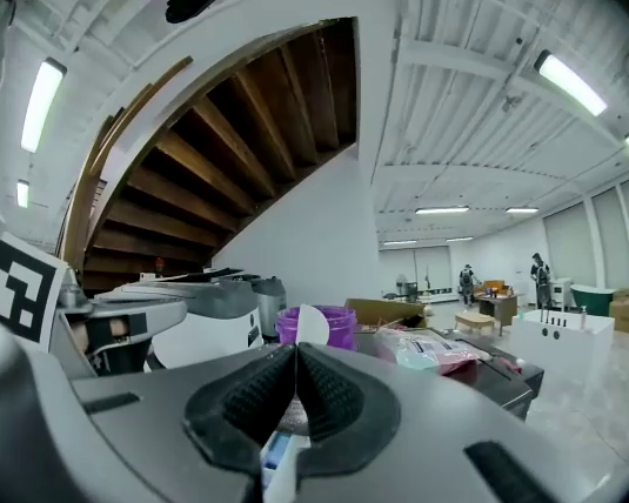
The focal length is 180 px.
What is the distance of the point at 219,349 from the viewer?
449 millimetres

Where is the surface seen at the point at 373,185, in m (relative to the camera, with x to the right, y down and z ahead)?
(0.836, -0.937, 2.387)

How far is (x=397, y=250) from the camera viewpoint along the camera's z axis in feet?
15.39

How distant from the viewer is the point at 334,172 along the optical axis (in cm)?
174.1

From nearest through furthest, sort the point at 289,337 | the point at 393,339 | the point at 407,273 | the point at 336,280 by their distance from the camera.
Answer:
the point at 289,337 < the point at 393,339 < the point at 336,280 < the point at 407,273

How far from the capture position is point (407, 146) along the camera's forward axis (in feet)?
6.12

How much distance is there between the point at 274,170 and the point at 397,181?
2.06 metres

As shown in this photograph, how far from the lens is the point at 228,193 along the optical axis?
1.29m

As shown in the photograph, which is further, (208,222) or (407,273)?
(407,273)

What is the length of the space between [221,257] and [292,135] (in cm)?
138.1

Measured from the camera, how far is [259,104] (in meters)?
0.87

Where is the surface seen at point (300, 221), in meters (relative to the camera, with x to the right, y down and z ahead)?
(-0.137, -0.297, 1.723)

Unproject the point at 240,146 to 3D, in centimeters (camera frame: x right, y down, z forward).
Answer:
(-49.9, -73.5, 106.3)

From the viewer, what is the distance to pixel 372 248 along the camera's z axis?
5.565 feet

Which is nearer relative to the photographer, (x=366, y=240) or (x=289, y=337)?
(x=289, y=337)

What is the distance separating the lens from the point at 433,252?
4.48 m

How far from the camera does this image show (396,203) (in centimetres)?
346.8

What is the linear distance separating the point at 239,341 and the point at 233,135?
3.892ft

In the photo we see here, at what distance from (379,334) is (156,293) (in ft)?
2.25

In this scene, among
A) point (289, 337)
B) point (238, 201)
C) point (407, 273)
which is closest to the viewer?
point (289, 337)

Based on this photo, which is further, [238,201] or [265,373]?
[238,201]

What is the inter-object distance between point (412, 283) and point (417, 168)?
338.4 cm

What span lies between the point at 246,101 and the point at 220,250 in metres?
1.43
